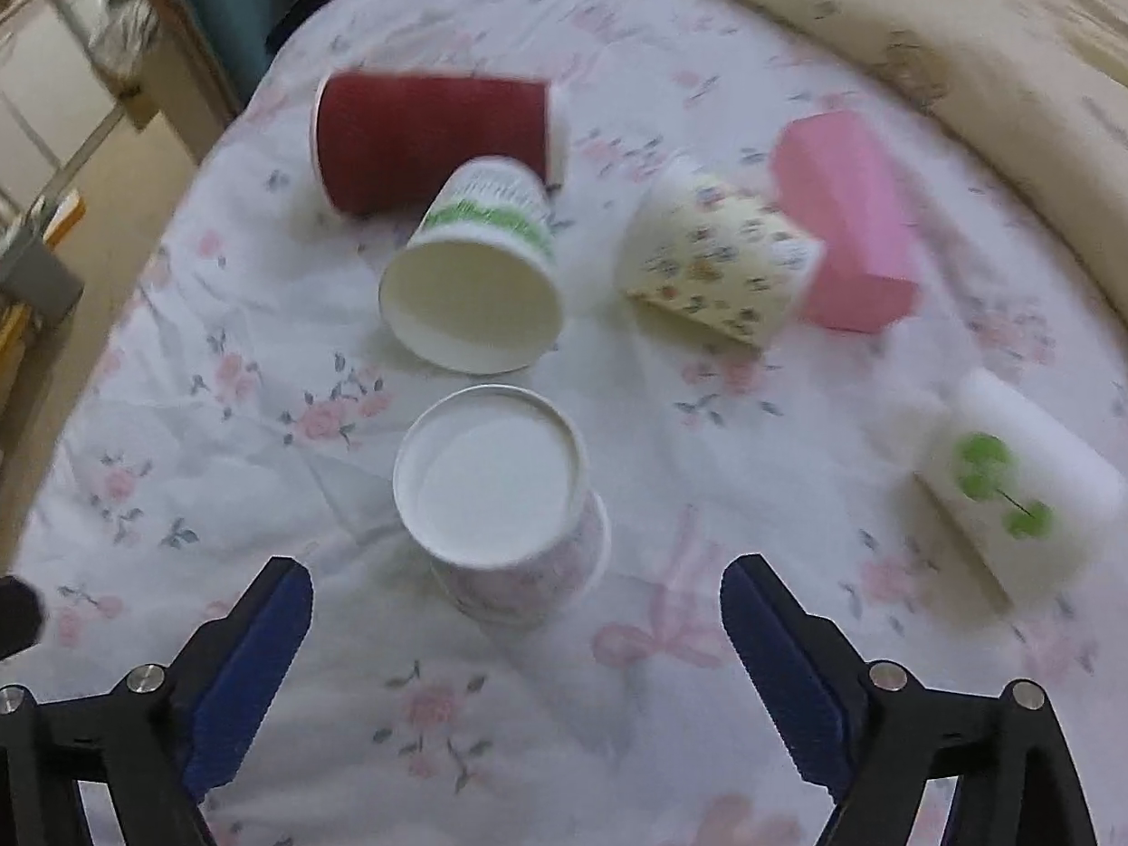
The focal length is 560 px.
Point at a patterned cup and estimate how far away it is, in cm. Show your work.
Location: (506, 522)
Endpoints: (427, 554), (585, 450)
Apparent size = sqrt((585 - 427)**2 + (554 - 450)**2) = 189 px
Actual size ~ 5.1 cm
Distance from the camera = focal length * actual size / apparent size = 560 * 5.1 / 189 = 15.1 cm
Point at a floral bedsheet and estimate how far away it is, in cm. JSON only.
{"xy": [373, 721], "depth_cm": 18.1}
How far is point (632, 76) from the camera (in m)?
0.336
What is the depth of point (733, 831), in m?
0.141
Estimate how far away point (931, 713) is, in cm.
5.5
